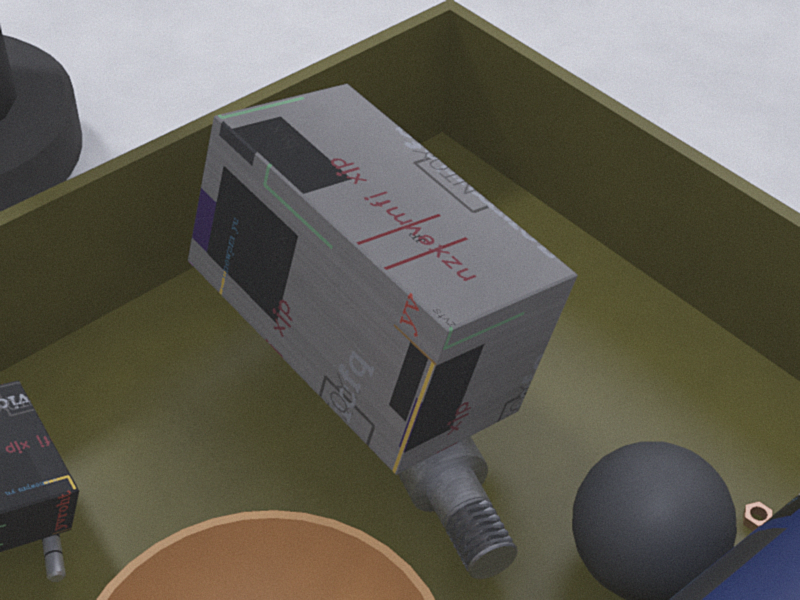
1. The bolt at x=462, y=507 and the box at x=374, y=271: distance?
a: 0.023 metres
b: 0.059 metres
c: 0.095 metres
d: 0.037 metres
c
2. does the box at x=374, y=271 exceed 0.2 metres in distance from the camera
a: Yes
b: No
a
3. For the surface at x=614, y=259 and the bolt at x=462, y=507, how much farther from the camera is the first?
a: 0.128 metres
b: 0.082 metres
a
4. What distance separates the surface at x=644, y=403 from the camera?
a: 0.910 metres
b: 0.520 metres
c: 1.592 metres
b
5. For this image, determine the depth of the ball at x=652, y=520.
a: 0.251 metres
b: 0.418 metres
b
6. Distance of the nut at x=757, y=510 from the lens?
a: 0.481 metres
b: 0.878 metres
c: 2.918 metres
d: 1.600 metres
a
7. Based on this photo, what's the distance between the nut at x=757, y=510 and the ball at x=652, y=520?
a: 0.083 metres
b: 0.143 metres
a
